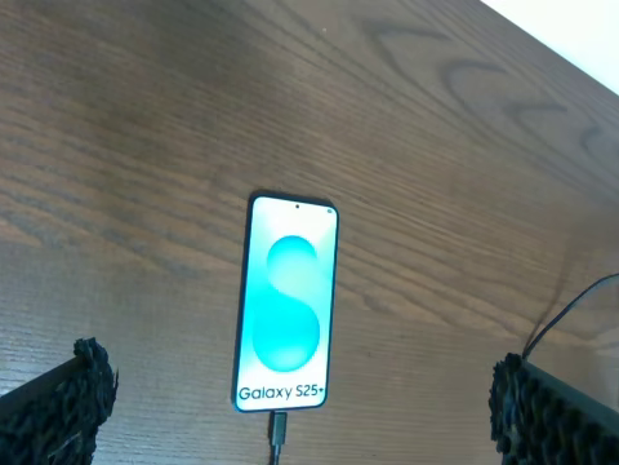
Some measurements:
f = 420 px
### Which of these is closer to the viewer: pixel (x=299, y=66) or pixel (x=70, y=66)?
Pixel (x=70, y=66)

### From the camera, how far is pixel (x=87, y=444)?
0.092 m

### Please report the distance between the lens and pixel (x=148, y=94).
0.286 m

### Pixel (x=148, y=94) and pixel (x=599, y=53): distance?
0.526 m

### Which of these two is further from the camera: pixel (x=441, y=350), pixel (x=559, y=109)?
Pixel (x=559, y=109)

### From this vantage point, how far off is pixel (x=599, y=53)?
0.509 m

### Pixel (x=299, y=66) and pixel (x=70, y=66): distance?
0.169 m

